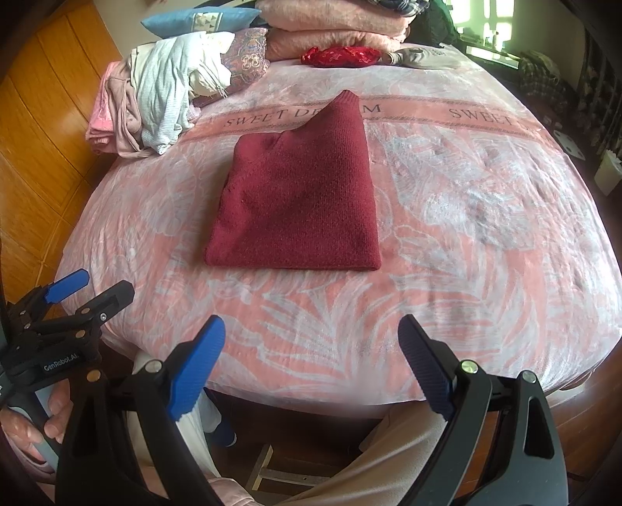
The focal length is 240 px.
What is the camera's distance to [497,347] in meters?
0.178

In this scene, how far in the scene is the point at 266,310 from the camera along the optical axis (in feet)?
0.866

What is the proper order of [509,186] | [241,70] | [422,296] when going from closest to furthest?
[422,296] → [509,186] → [241,70]

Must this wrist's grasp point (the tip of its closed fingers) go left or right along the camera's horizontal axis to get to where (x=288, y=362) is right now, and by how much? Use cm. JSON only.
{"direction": "left", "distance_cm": 2.6}

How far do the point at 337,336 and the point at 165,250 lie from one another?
0.310m

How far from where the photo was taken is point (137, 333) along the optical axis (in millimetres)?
278

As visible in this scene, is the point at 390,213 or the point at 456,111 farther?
the point at 456,111

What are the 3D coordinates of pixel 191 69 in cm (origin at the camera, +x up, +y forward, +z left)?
(55.3, 47.7, 35.9)

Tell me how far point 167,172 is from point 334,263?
503 millimetres

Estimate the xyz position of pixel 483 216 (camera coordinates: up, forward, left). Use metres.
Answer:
(0.051, 0.250, -0.221)

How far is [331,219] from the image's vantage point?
0.286 m

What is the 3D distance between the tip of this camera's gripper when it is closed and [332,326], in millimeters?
119

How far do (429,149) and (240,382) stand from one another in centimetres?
42.6

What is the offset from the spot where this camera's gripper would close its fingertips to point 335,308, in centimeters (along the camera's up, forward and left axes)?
(-1.8, 11.5, -2.3)

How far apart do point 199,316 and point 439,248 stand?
11.87 inches

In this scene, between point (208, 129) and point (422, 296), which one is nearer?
point (422, 296)

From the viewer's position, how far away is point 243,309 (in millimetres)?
270

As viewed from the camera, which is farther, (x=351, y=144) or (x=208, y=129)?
(x=208, y=129)

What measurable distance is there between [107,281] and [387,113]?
68.1cm

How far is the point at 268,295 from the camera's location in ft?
0.889

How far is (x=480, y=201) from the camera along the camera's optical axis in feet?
0.858

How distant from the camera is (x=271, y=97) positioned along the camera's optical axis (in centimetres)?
56.9

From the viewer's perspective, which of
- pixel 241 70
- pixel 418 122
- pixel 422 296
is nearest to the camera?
pixel 422 296

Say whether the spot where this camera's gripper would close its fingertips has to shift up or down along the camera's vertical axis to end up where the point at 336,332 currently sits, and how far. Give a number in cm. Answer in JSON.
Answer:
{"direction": "down", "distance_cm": 4.2}

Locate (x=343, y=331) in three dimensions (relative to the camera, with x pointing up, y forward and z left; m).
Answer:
(-0.076, 0.232, -0.032)

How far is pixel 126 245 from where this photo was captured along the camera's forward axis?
1.301 ft

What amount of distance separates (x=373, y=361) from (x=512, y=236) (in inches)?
9.20
